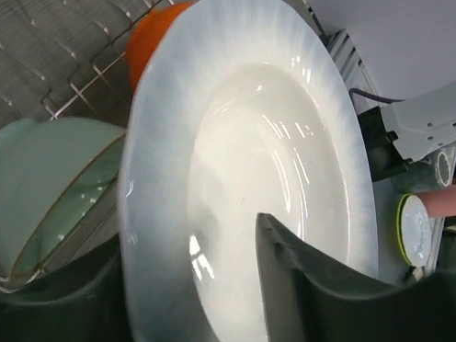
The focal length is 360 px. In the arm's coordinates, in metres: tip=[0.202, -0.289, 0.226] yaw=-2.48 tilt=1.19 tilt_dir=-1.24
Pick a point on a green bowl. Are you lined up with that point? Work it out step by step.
Green bowl: at (43, 173)
Going straight down, the gripper lands at: (199, 215)
Error right in the image ~ -0.043 m
Error up in the image ~ 0.025 m
Image right, in the arm's axes = (cos(yaw), sin(yaw)) = (cos(-2.48), sin(-2.48)) = (-0.789, -0.614)
Image up, in the arm's axes = (-sin(yaw), cos(yaw)) = (0.614, -0.789)
Move = error right * image right + error up * image up = -0.043 * (-0.789, -0.614) + 0.025 * (0.614, -0.789) = (0.049, 0.007) m
Goal = tip + move = (0.202, -0.289) + (0.049, 0.007) = (0.251, -0.282) m
Distance to move = sqrt(0.049**2 + 0.007**2) = 0.049 m
Lined up (within 0.02 m)? 0.049 >= 0.02, so no
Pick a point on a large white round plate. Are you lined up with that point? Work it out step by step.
Large white round plate: at (244, 129)
Going straight down, the gripper lands at: (199, 215)
Error right in the image ~ 0.031 m
Error up in the image ~ 0.045 m
Image right, in the arm's axes = (cos(yaw), sin(yaw)) = (cos(-2.48), sin(-2.48)) = (-0.789, -0.614)
Image up, in the arm's axes = (-sin(yaw), cos(yaw)) = (0.614, -0.789)
Move = error right * image right + error up * image up = 0.031 * (-0.789, -0.614) + 0.045 * (0.614, -0.789) = (0.003, -0.055) m
Goal = tip + move = (0.202, -0.289) + (0.003, -0.055) = (0.205, -0.344) m
Distance to move = sqrt(0.003**2 + (-0.055)**2) = 0.055 m
Lined up (within 0.02 m)? 0.055 >= 0.02, so no
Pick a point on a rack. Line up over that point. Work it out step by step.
Rack: at (25, 29)
Going straight down, the gripper lands at: (199, 215)
Error right in the image ~ -0.038 m
Error up in the image ~ 0.171 m
Image right, in the arm's axes = (cos(yaw), sin(yaw)) = (cos(-2.48), sin(-2.48)) = (-0.789, -0.614)
Image up, in the arm's axes = (-sin(yaw), cos(yaw)) = (0.614, -0.789)
Move = error right * image right + error up * image up = -0.038 * (-0.789, -0.614) + 0.171 * (0.614, -0.789) = (0.135, -0.112) m
Goal = tip + move = (0.202, -0.289) + (0.135, -0.112) = (0.337, -0.401) m
Distance to move = sqrt(0.135**2 + (-0.112)**2) = 0.175 m
Lined up already (within 0.02 m)? 0.175 >= 0.02, so no
